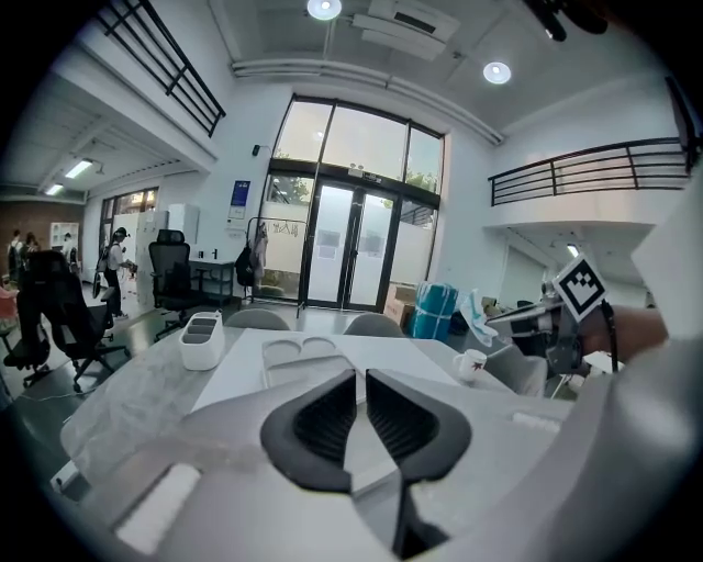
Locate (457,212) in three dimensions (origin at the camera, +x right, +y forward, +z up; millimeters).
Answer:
(2036, 2845, 1480)

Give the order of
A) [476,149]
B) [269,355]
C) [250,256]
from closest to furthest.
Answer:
[269,355], [250,256], [476,149]

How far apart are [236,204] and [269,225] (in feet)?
2.17

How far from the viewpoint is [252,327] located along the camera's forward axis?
1.977ft

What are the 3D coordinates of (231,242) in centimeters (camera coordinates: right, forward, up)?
(-203.2, 229.7, 72.7)

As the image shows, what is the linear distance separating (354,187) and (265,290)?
8.114 feet

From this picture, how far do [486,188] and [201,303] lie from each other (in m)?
5.90

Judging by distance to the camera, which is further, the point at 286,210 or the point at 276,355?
the point at 286,210

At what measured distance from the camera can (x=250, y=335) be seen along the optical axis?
54.8cm

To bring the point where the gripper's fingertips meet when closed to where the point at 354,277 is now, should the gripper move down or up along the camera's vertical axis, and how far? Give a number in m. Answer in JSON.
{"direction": "up", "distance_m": 0.223}

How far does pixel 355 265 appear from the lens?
9.888ft

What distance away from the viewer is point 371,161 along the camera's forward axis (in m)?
2.66

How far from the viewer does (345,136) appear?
247.9 centimetres

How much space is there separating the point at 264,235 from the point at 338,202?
138.4 cm

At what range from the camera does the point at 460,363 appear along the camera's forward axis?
0.49 meters

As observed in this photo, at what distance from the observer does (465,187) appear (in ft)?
9.04

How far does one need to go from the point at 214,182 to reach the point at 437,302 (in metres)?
4.02

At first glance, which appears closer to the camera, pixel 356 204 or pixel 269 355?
pixel 269 355

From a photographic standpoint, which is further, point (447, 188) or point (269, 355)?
point (447, 188)

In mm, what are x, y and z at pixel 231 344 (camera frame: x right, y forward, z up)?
(-418, 465, -195)

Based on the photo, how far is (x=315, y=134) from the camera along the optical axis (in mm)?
2381

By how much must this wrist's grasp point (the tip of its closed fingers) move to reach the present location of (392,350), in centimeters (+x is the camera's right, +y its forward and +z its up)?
(13.8, 50.8, -20.0)

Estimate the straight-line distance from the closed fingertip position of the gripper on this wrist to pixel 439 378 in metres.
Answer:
0.51

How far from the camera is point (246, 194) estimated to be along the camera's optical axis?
2.20 m

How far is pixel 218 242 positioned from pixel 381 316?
2.92m

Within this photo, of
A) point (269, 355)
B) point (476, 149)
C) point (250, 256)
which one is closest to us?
point (269, 355)

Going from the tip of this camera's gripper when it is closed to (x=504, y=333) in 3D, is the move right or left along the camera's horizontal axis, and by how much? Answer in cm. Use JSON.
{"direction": "right", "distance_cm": 22.0}
